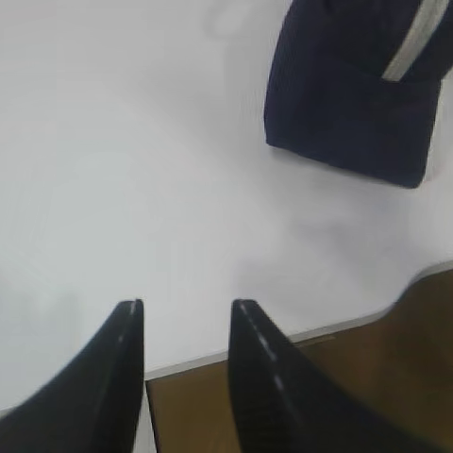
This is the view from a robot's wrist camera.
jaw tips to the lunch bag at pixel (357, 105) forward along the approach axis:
292mm
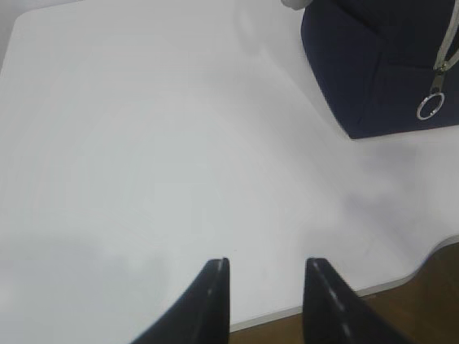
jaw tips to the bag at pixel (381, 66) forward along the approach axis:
289mm
